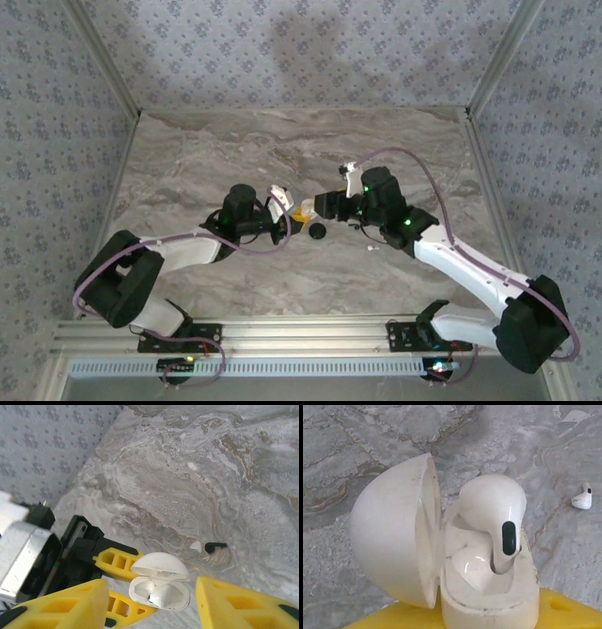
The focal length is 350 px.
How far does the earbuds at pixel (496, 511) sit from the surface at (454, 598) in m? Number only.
0.022

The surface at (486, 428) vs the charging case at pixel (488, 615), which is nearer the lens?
charging case at pixel (488, 615)

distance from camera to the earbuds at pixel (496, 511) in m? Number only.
0.079

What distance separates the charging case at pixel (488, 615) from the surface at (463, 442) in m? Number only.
0.287

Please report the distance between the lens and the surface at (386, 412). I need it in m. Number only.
0.364

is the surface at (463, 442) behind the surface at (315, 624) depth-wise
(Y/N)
Y.

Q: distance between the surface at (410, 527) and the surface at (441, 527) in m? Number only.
0.021

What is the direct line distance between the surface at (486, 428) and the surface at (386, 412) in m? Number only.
0.106

